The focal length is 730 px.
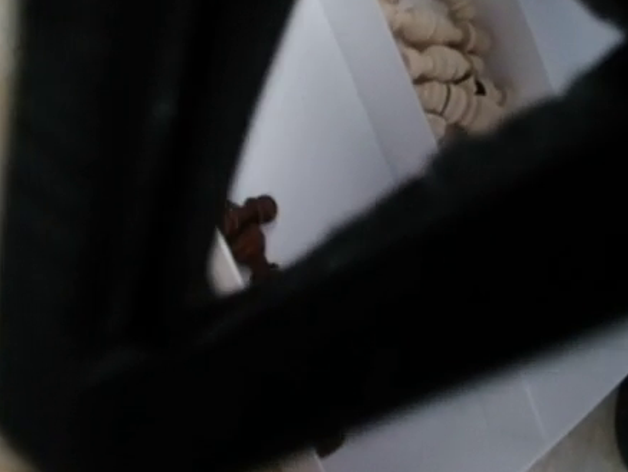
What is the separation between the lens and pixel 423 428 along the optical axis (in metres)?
0.306

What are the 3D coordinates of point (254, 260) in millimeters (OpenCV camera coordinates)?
(-21, 9, 262)

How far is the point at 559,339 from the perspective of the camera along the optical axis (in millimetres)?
36

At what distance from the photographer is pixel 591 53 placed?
1.259ft

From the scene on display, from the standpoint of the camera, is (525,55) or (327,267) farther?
(525,55)

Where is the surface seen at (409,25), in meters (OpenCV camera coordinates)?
(0.041, -0.089, 0.304)

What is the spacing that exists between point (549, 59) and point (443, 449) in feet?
0.670

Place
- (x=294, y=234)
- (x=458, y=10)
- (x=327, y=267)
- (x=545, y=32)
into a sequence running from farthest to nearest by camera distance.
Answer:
(x=545, y=32), (x=458, y=10), (x=294, y=234), (x=327, y=267)

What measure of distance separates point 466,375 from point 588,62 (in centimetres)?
38.8

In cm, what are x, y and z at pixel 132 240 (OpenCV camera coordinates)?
(-1.4, 0.0, 5.4)

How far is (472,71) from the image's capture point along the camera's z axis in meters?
0.324

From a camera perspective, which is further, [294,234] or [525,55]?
[525,55]

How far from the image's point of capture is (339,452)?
284 millimetres

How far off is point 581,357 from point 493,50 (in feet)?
0.512

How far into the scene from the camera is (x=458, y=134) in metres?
0.319

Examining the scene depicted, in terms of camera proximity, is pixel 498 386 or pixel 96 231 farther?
pixel 498 386

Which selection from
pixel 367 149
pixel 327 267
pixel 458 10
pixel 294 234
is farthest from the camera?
pixel 458 10

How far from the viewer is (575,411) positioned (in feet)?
1.025

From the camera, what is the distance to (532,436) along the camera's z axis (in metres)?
0.305

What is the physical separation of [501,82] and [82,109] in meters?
0.319

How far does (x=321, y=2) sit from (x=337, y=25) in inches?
0.49

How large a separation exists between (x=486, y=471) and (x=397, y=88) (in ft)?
0.527

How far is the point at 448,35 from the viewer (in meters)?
0.314
